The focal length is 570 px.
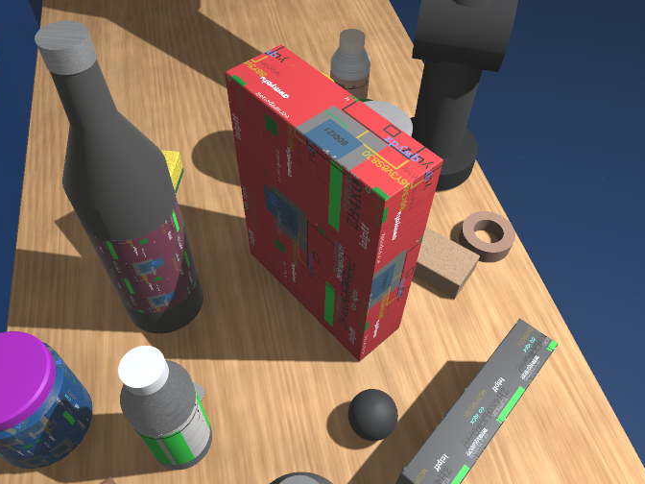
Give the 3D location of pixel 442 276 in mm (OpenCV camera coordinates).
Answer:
(120, 34, 567)

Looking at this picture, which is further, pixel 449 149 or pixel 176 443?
pixel 449 149

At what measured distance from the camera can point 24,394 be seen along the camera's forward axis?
0.411m

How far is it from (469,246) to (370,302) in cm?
19.7

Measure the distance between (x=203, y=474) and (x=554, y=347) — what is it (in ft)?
1.009

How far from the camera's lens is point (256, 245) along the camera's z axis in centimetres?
58.3

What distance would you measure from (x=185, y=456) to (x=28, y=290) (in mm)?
258

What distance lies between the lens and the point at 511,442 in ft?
1.628

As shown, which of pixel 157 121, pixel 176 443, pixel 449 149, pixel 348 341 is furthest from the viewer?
pixel 157 121

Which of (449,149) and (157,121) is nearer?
(449,149)

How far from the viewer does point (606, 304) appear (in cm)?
137.8

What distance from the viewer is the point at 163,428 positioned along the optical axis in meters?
0.400

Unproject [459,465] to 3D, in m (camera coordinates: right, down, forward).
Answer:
(0.097, 0.158, 0.401)

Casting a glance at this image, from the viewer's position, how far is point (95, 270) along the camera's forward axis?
1.956ft

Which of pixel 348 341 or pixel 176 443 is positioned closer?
pixel 176 443

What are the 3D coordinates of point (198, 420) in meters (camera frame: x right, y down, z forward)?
(-0.095, 0.136, 0.437)

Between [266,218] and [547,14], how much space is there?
2024 mm

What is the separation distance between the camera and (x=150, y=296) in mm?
499

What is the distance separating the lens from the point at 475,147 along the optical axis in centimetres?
66.7

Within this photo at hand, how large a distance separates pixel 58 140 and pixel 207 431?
1.438 feet

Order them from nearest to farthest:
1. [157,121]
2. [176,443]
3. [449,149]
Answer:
[176,443] < [449,149] < [157,121]

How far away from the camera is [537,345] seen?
18.05 inches

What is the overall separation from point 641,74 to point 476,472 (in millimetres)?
1894
